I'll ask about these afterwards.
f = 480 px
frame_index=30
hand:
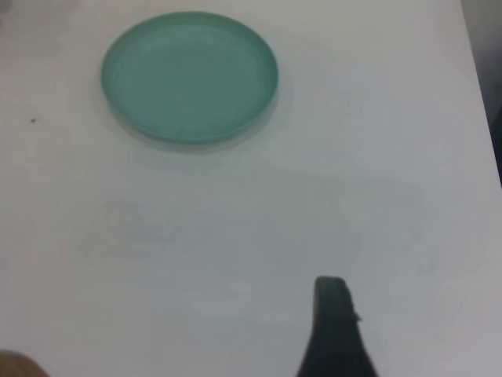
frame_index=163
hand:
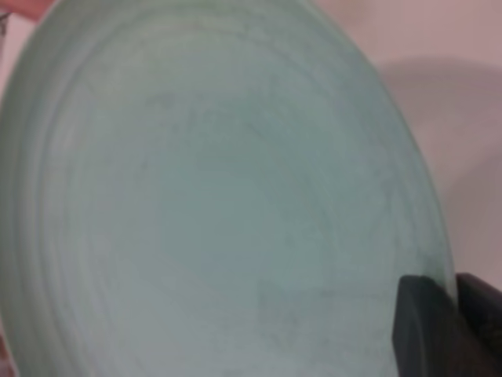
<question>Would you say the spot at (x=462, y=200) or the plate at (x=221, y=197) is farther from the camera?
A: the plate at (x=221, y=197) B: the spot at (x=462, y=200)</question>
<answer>B</answer>
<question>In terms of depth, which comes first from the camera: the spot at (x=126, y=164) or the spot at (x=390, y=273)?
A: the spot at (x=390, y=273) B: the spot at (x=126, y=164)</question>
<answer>A</answer>
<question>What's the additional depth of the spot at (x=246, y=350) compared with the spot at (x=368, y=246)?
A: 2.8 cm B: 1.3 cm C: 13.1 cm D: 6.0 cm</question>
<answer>A</answer>
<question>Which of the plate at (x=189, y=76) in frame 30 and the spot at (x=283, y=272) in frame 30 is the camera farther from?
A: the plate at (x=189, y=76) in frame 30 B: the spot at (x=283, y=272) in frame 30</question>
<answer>A</answer>
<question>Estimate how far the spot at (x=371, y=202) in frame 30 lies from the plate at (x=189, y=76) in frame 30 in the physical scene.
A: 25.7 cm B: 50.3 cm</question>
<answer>A</answer>
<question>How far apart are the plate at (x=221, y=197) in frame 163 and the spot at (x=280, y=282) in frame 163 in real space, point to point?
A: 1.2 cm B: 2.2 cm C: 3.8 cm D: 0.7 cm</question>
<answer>C</answer>
